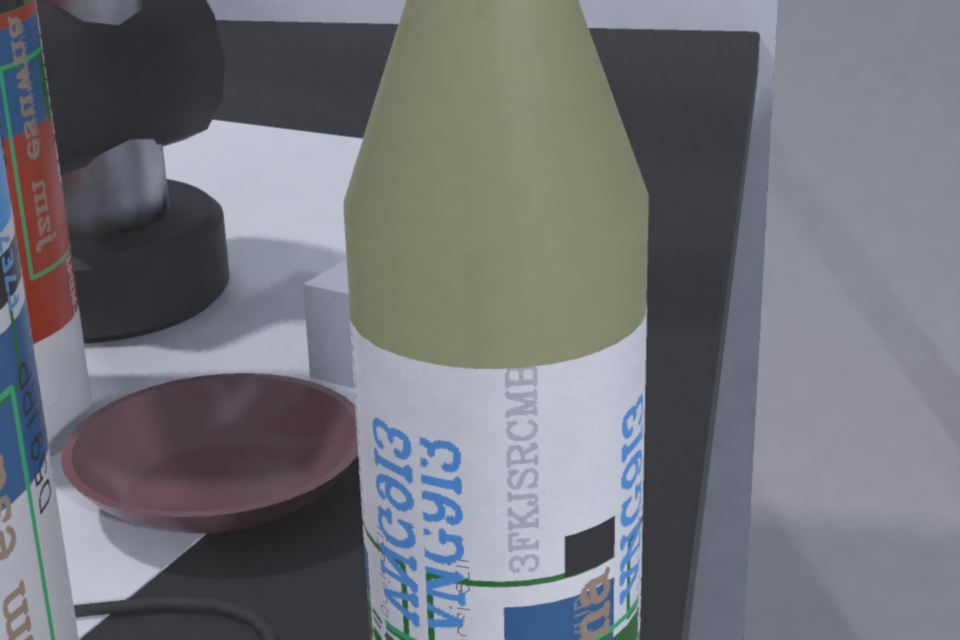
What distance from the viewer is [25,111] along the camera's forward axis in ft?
1.518

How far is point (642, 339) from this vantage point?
30.7cm

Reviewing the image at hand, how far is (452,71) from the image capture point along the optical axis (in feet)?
0.907

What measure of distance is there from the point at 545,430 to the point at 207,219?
0.334m

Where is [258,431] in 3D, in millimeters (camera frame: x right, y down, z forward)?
(-71, 36, 500)

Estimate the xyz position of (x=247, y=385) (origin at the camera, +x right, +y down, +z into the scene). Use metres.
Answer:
(-0.076, 0.021, 0.506)

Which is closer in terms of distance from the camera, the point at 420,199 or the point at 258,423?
the point at 420,199

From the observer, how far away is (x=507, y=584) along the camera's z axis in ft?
1.003

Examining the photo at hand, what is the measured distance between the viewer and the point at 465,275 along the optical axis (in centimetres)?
28.0

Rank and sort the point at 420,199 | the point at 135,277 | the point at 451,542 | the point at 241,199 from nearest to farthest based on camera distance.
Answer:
the point at 420,199 → the point at 451,542 → the point at 135,277 → the point at 241,199

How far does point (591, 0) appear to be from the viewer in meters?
1.018

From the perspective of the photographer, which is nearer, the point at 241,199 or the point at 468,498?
the point at 468,498

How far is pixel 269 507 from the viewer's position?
43.2cm

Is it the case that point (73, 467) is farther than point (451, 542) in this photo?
Yes

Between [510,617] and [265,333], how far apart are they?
11.56 inches

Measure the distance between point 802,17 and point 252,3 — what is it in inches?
131.87

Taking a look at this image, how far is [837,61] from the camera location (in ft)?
12.340

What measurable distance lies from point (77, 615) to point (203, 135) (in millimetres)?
444

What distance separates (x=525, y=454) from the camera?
0.294 meters

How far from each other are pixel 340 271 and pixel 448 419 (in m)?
0.257

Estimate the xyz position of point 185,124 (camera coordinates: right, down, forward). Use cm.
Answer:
(-11.3, -7.5, 59.5)

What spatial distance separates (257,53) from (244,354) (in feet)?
1.501

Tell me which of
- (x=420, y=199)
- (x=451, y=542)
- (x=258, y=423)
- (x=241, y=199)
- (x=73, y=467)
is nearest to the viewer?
(x=420, y=199)
